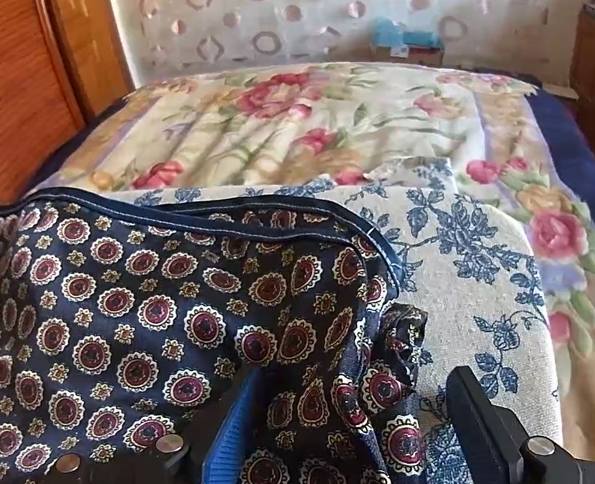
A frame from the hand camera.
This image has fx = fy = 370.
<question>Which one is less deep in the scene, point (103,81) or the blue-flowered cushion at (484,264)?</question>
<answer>The blue-flowered cushion at (484,264)</answer>
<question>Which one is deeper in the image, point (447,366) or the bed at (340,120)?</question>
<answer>The bed at (340,120)</answer>
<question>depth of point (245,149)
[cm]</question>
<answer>77.3 cm</answer>
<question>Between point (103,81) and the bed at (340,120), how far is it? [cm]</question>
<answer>167.6 cm</answer>
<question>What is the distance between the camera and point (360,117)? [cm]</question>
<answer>83.7 cm</answer>
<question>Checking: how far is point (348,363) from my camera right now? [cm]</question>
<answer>10.2 cm</answer>
